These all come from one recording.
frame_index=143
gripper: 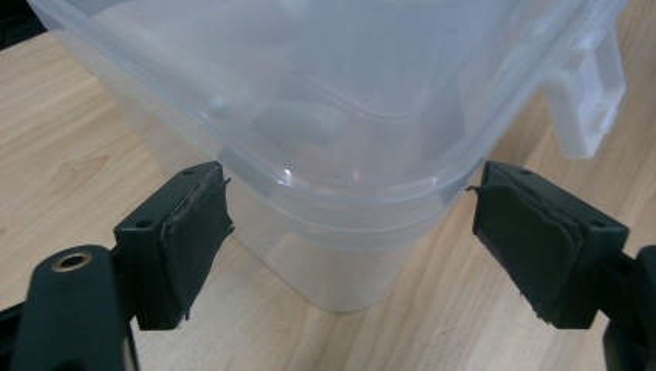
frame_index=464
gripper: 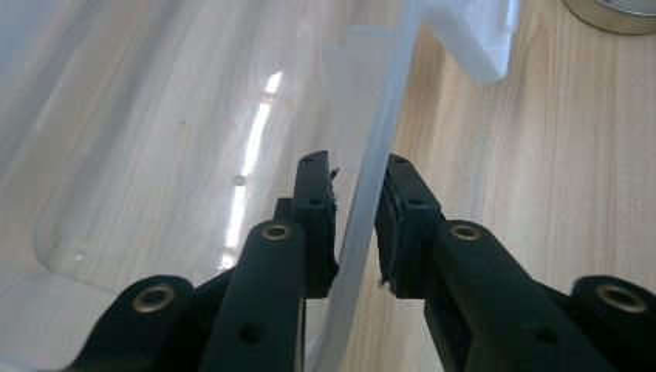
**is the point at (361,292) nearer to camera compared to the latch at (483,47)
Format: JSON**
{"result": false}

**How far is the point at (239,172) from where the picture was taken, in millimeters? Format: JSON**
{"result_mm": 182}

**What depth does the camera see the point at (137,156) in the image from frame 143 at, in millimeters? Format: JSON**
{"result_mm": 223}

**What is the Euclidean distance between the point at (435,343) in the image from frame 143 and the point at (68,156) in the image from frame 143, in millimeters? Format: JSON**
{"result_mm": 252}

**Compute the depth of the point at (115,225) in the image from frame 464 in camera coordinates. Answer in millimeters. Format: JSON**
{"result_mm": 179}

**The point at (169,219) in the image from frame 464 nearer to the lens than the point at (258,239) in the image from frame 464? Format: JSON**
{"result": false}

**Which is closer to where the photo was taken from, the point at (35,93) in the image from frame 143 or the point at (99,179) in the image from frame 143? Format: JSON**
{"result": "point at (99,179) in the image from frame 143"}

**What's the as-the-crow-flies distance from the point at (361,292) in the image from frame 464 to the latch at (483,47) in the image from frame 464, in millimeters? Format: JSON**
{"result_mm": 113}

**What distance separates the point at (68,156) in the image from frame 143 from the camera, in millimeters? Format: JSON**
{"result_mm": 223}

